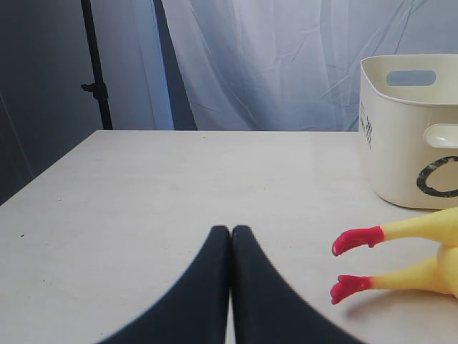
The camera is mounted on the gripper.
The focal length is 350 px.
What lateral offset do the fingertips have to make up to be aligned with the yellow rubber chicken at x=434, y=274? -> 18.2 centimetres right.
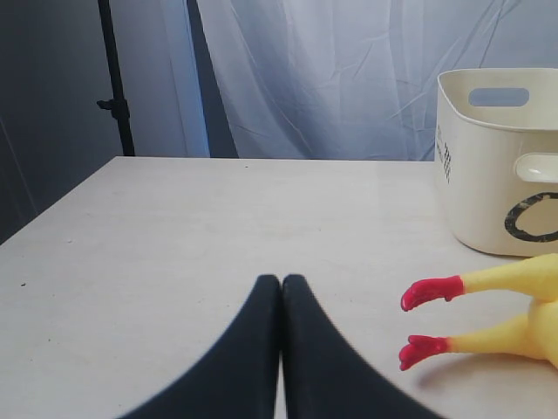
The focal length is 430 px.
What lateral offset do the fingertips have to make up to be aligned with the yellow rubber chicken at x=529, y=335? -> 18.2 centimetres right.
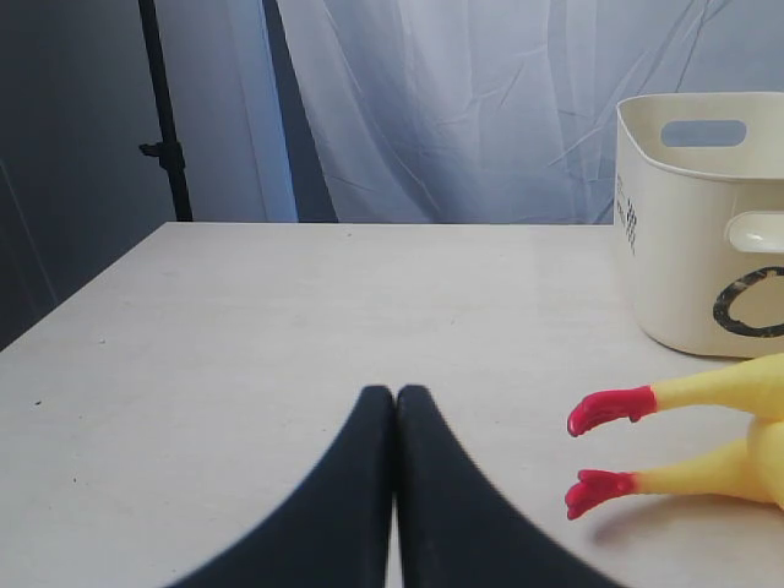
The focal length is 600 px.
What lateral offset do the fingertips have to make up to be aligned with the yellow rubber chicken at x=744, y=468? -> 18.2 centimetres right.
